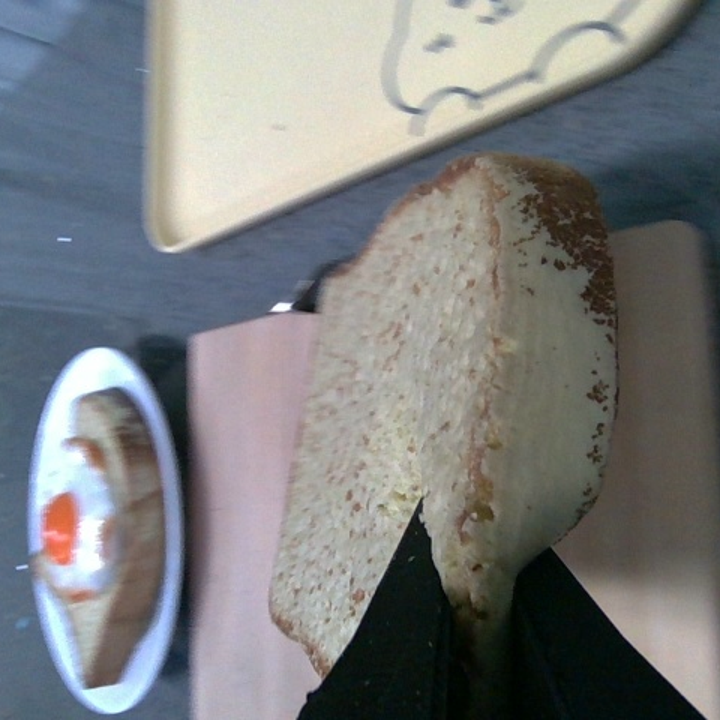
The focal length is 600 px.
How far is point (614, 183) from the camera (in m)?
0.166
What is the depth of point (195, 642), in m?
0.284
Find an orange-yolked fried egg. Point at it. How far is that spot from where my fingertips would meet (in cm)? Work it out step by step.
Where the fingertips would meet: at (445, 501), depth ≈ 10.0 cm
Orange-yolked fried egg: at (78, 516), depth ≈ 28.7 cm
Forward = object depth - fingertip depth = 28.7 - 10.0 = 18.7 cm
Right of the fingertips ≈ -16.3 cm
Down from the fingertips ≈ 5.0 cm
Straight-line distance = sqrt(forward^2 + right^2 + down^2) = sqrt(18.7^2 + (-16.3)^2 + 5.0^2) = 25.3 cm
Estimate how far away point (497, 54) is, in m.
0.190
